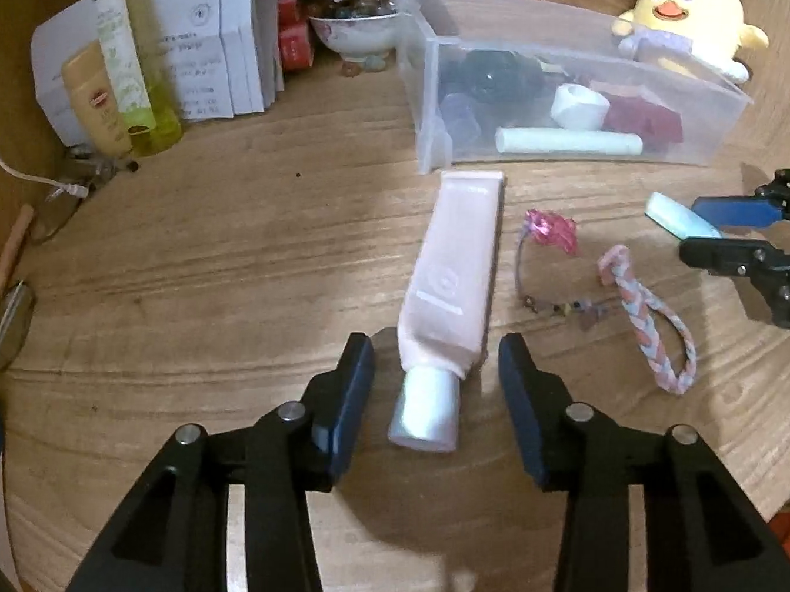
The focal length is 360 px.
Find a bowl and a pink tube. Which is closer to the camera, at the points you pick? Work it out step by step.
Bowl: pixel (354, 30), depth ≈ 26.2 cm
Pink tube: pixel (454, 277), depth ≈ 14.0 cm
Depths: 14.0 < 26.2
Answer: pink tube
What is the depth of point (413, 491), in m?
0.098
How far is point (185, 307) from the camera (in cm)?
13.4
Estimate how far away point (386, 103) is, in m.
0.255
